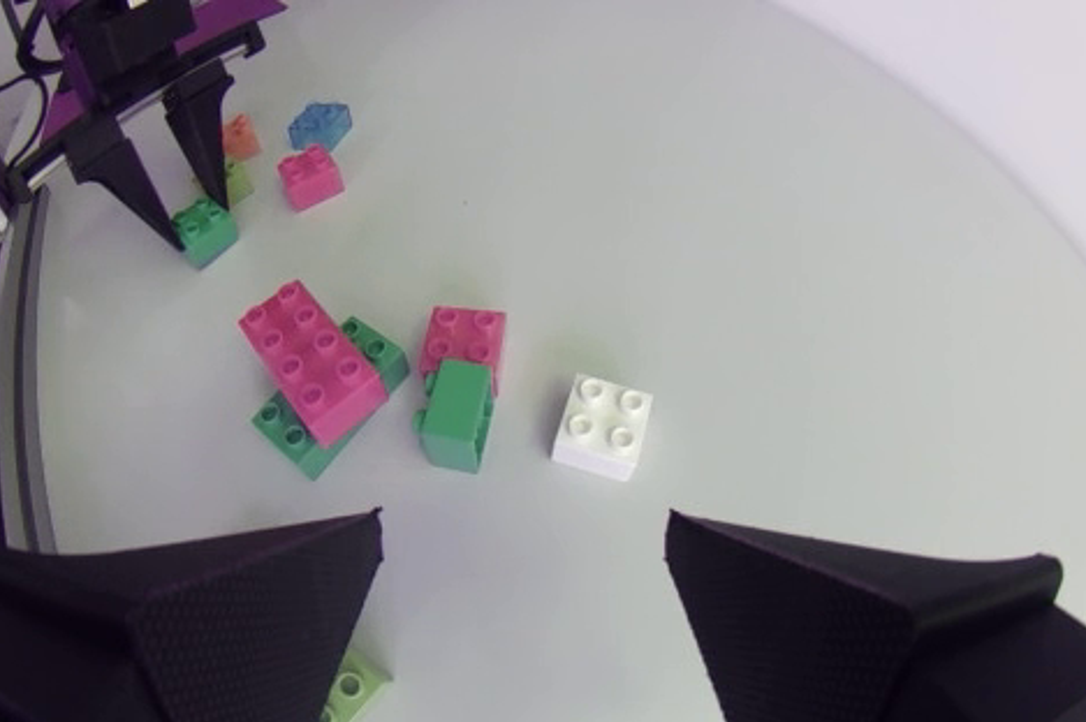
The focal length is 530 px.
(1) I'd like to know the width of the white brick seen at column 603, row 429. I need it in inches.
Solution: 1.2 inches wide.
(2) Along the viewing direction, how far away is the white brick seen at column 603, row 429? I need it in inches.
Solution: The depth is 7.7 inches.
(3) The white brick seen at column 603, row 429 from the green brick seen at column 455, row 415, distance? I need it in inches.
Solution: About 2.2 inches apart.
